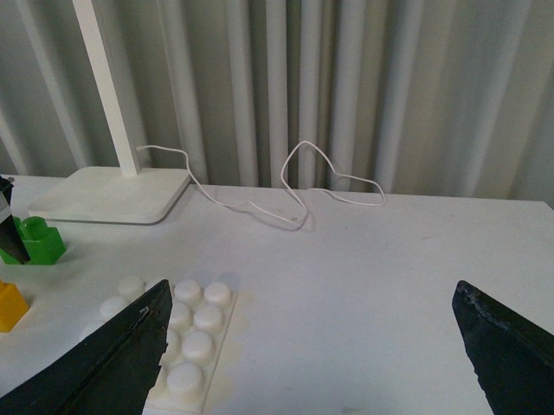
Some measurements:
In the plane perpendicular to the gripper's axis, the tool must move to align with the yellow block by 0.273 m left and 0.185 m down.
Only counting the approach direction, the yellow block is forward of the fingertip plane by 0.173 m.
